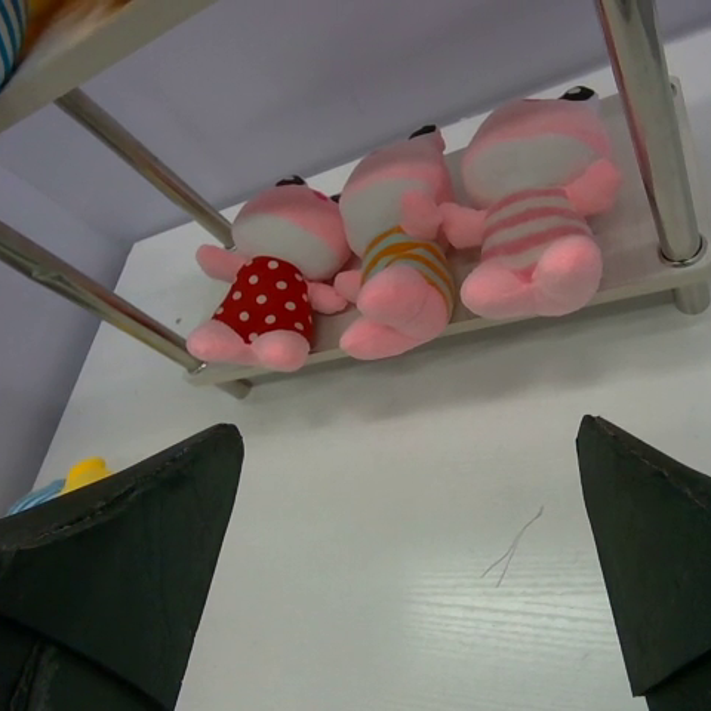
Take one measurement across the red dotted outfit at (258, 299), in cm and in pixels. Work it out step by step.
Real size ≈ 6.9 cm
Endpoints: (226, 299), (309, 301)
Size in the image = √((309 − 226)² + (301 − 299)²) = 83 px
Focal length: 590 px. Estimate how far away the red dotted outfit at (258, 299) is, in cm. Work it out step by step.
Distance = focal length × real size / size in the image = 590 × 6.9 / 83 = 49.0 cm
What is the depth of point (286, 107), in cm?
70.5
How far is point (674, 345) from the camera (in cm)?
43.2
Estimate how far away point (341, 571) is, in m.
0.47
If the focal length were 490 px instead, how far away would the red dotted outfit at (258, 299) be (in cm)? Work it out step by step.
Distance = focal length × real size / size in the image = 490 × 6.9 / 83 = 40.7 cm
